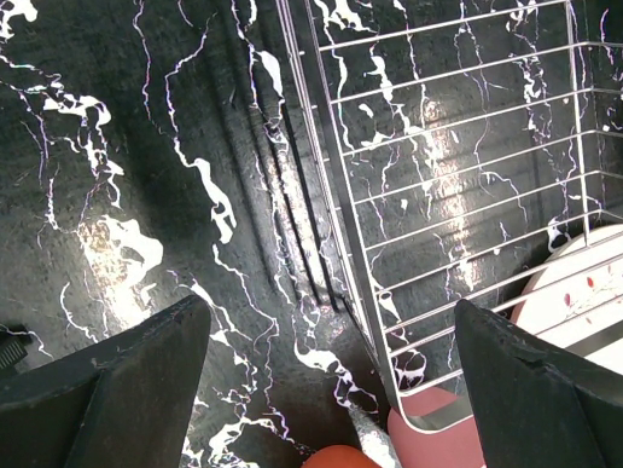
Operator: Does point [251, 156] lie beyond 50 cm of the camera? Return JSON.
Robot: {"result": false}
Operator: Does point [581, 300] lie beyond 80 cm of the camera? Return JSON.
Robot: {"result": false}
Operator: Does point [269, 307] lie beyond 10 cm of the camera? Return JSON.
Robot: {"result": true}
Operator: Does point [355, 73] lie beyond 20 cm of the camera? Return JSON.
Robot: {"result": true}
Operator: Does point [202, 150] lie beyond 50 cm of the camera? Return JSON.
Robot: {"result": false}
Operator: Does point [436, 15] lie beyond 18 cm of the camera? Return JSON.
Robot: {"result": true}
